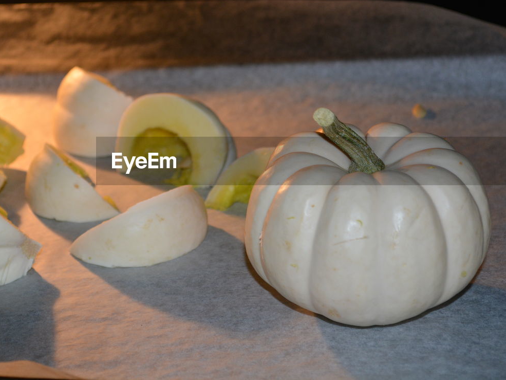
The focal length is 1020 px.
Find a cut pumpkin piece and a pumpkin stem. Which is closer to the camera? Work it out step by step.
Cut pumpkin piece: pixel (147, 231), depth ~ 43.7 cm
Pumpkin stem: pixel (349, 143), depth ~ 38.5 cm
Depths: 38.5 < 43.7
Closer to the camera: pumpkin stem
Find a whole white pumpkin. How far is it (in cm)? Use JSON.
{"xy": [368, 225], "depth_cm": 36.5}
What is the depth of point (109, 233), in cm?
43.7
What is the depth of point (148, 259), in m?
0.440
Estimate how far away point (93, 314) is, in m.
0.409
